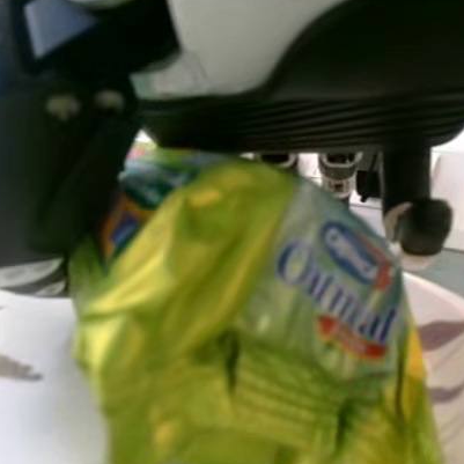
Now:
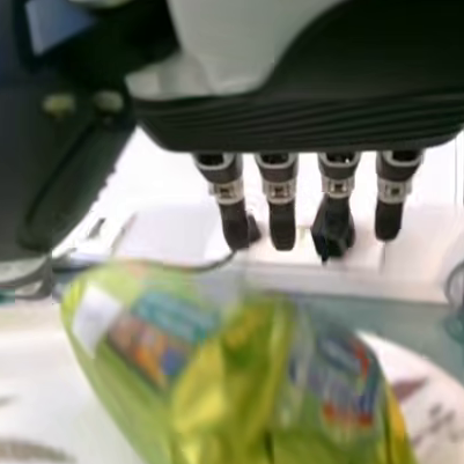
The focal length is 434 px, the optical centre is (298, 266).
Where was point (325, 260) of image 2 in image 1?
[365, 199]
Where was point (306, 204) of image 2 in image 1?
hidden
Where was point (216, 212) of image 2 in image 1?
hidden
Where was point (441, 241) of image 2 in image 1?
out of view
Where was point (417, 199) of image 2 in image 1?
out of view
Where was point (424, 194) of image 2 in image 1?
out of view
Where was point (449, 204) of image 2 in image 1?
out of view
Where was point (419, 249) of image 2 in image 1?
out of view
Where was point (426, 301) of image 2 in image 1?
out of view
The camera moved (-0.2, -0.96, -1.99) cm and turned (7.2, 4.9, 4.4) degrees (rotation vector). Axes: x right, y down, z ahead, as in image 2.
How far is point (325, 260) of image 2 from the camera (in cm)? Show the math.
Match in image 1: (365, 199)
Lens distortion: small
Corrected for the turn = (365, 199) rotated by (-7.2, -4.9, -4.4) degrees = (324, 251)
Disparity in y = 251 - 260 = -9 px, too small to triangulate
Depth ≈ 45.4 cm
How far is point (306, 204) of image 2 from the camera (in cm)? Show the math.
Match in image 1: hidden, so can't triangulate
Depth ≈ 55.8 cm
